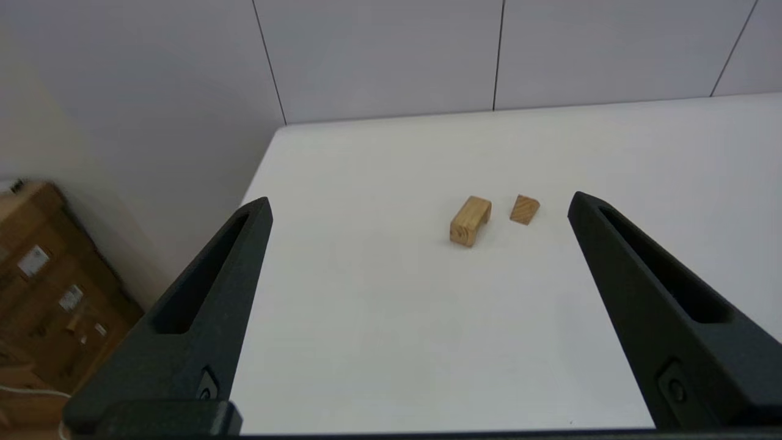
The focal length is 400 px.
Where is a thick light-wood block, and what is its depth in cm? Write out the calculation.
Location: (473, 214)
Opposite edges: (456, 242), (483, 199)
Apparent size = √((483 − 456)² + (242 − 199)²) = 51 px
Real size ≈ 6.5 cm
Depth = focal length × real size ÷ apparent size = 400 × 6.5 ÷ 51 = 51.0 cm
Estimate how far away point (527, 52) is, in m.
0.672
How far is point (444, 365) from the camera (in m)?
0.361
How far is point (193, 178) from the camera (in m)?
0.843
